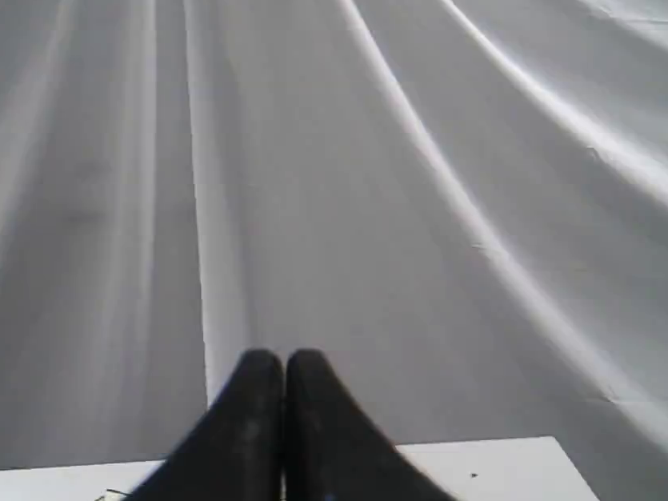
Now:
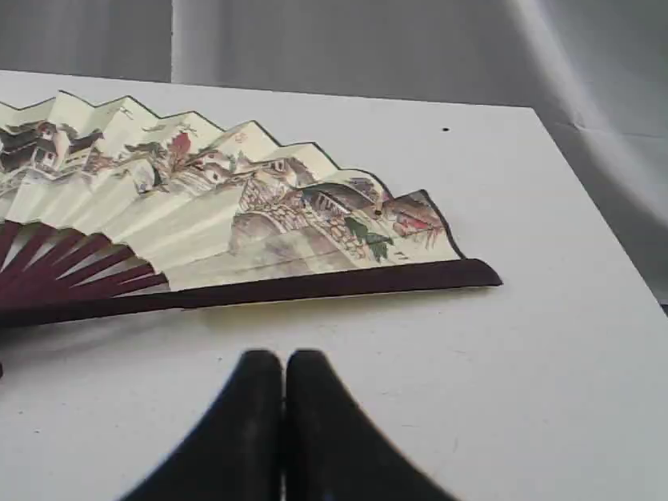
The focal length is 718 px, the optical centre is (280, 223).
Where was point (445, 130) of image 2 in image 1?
[475, 475]
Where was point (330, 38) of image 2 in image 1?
[352, 349]
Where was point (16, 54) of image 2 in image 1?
[61, 404]
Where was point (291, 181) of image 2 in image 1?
out of view
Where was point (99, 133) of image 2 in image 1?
out of view
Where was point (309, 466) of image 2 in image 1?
on the gripper
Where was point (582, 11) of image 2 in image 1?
[582, 293]
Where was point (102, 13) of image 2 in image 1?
[139, 356]
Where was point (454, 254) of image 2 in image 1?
out of view
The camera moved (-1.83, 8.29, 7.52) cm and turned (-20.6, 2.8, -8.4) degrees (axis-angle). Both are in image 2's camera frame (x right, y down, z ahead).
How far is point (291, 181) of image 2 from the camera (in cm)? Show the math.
In image 1: out of view, so can't triangulate
Estimated depth ~ 51.5 cm
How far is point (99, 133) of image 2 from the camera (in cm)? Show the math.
In image 1: out of view, so can't triangulate
Estimated depth ~ 56.8 cm
